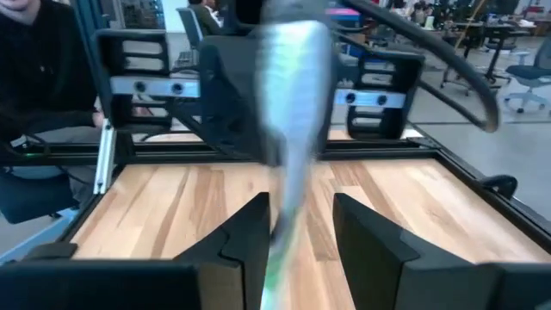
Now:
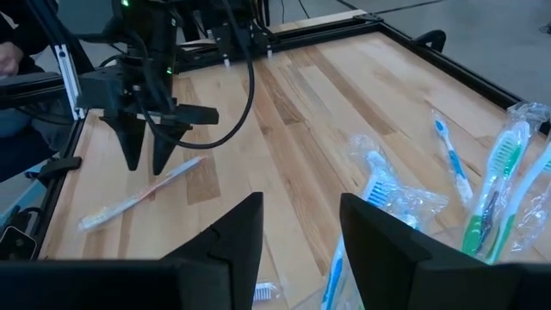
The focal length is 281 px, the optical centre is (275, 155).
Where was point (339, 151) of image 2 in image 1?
out of view
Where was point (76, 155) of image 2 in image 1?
[73, 240]
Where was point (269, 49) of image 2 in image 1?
[313, 157]
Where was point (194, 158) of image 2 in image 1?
hidden
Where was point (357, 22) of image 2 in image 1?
[410, 145]
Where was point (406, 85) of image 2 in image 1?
[471, 239]
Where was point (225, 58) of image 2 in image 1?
[264, 158]
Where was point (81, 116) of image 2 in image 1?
[101, 191]
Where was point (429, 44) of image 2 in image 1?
[495, 188]
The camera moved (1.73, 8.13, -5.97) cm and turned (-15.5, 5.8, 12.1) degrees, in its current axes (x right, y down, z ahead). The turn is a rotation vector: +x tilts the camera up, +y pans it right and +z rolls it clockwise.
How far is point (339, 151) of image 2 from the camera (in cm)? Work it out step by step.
In image 1: out of view, so can't triangulate
Depth ≈ 43.0 cm
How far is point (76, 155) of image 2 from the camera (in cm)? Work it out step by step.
In image 1: (73, 240)
Lens distortion: small
With the camera's turn undone = (73, 240) rotated by (15.5, -5.8, -12.1) degrees = (57, 209)
Parallax in y = 209 − 155 = 54 px
Pixels from centre = 209 − 155 = 54 px
Depth = (focal length × move down − pixels from centre × move ahead) ÷ parallax = (281 × 8.13 − 54 × (-5.97)) ÷ 54 = (2284.53 − (-322.38)) ÷ 54 = 2606.91 ÷ 54 = 48.3 cm
